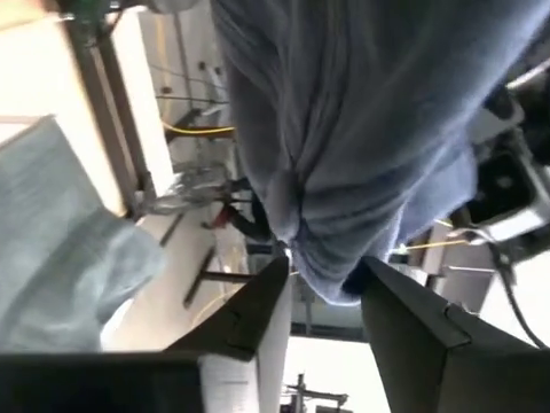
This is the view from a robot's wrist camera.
If I'm looking through this camera, how far away is the hat located at (322, 247)?

Roughly 10.3cm from the viewpoint.

please estimate depth for the spot at pixel (177, 171)

204.6cm from the camera.

How far away from the viewer does the spot at pixel (12, 249) sit?

Approximately 22.6cm.

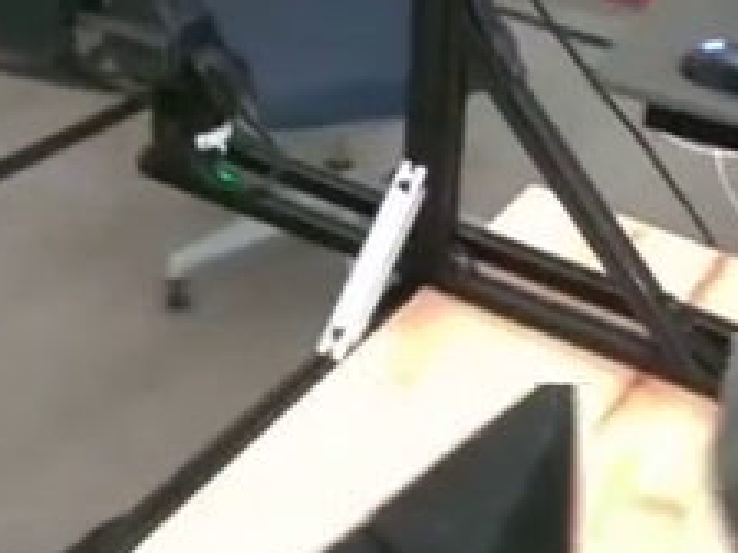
If I'm looking through this camera, how far away is the spot at pixel (41, 274)?

Roughly 232.3cm from the viewpoint.

please estimate depth for the spot at pixel (630, 74)

103.9cm from the camera.

How far away from the viewer does the spot at pixel (153, 54) sit?

Approximately 89.3cm.

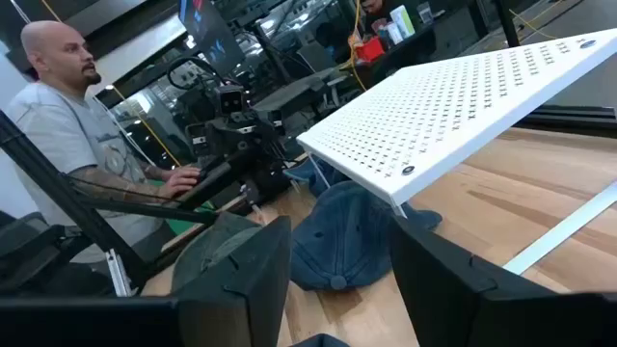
If I'm looking through this camera, how far away is the spot at pixel (120, 219)?

Roughly 78.2cm from the viewpoint.

please estimate depth for the spot at pixel (156, 276)

72.1cm from the camera.

How far away from the viewer does the spot at pixel (529, 131) sit?

Approximately 42.6cm.

